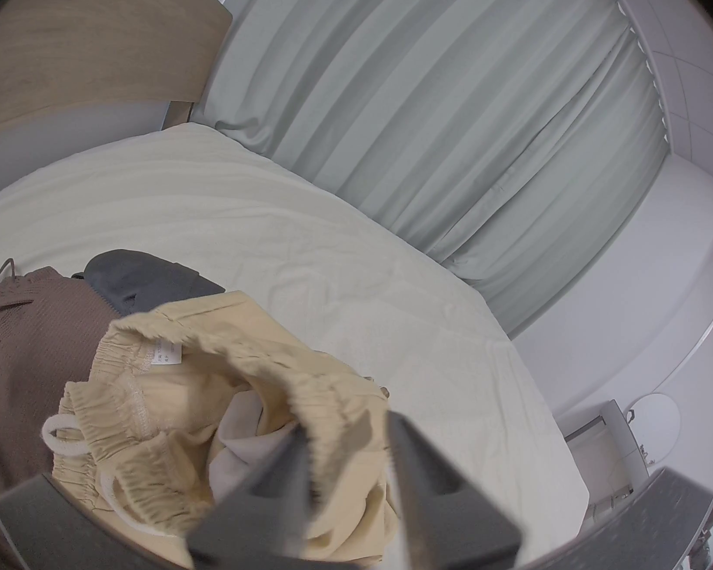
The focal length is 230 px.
the point at x=504, y=222 distance to camera: 1186 millimeters
the point at x=509, y=474 distance to camera: 321 millimeters
the point at x=276, y=233 distance to camera: 458 millimeters
the point at x=522, y=200 distance to camera: 1105 millimeters
